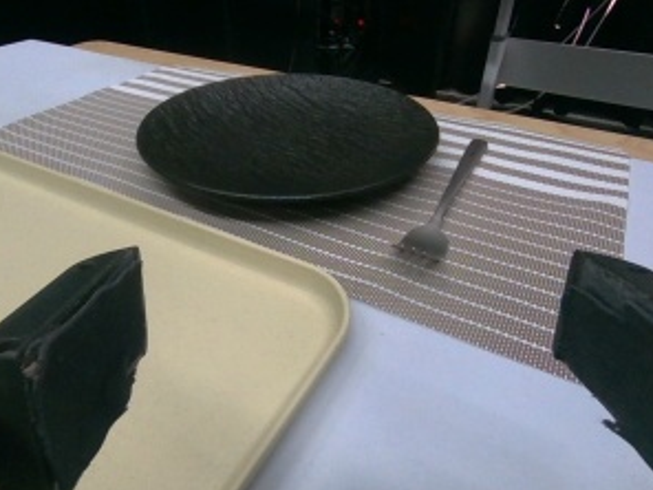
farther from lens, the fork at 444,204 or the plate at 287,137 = The plate.
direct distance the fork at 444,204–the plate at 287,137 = 126 millimetres.
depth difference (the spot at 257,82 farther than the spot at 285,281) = 179 millimetres.
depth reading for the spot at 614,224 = 286 millimetres.
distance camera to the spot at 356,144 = 341 millimetres.
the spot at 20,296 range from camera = 220 millimetres.
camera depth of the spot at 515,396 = 189 millimetres.
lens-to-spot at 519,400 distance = 187 millimetres.
